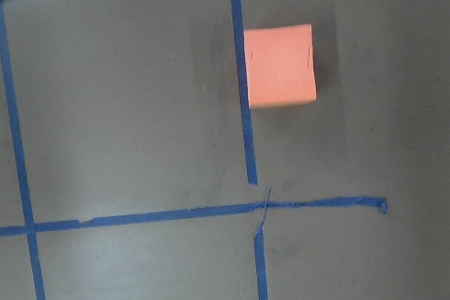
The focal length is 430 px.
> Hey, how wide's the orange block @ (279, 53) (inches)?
Roughly 2.3 inches
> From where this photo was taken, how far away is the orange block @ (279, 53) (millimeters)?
Roughly 378 millimeters
